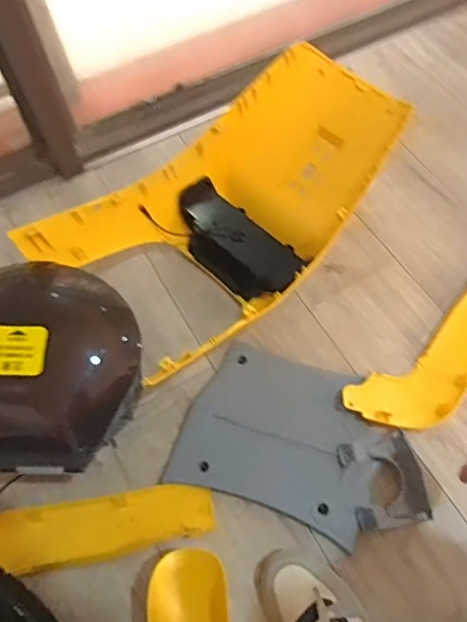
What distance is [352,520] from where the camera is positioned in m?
0.784

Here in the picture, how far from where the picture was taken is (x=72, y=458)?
0.728 m

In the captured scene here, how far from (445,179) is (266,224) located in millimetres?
408

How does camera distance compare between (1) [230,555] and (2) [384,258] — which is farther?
(2) [384,258]

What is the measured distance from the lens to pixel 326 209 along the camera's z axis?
3.255 feet

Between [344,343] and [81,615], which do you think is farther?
[344,343]

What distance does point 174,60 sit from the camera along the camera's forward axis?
1.351m

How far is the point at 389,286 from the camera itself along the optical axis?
0.992 meters

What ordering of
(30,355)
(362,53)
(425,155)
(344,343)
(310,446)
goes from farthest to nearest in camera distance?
(362,53), (425,155), (344,343), (310,446), (30,355)

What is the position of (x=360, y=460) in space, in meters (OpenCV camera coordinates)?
(0.188, 0.219, 0.818)

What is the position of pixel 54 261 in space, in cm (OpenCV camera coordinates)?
(-27.7, -7.8, 84.1)

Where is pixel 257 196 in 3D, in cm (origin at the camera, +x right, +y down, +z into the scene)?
(4.6, -21.6, 100.8)

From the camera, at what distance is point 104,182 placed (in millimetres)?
1141

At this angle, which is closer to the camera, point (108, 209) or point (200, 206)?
point (108, 209)

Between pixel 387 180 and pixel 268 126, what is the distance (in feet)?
0.981

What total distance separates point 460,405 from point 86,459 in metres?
0.577

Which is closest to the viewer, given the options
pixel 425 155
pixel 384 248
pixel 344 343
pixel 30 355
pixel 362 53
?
pixel 30 355

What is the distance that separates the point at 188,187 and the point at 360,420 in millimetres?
504

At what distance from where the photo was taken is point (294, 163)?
985mm

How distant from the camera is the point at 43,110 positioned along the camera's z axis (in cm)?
99.0

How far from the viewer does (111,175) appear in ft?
3.758

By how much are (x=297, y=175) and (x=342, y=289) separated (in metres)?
0.225

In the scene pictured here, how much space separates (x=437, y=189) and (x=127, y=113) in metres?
0.668
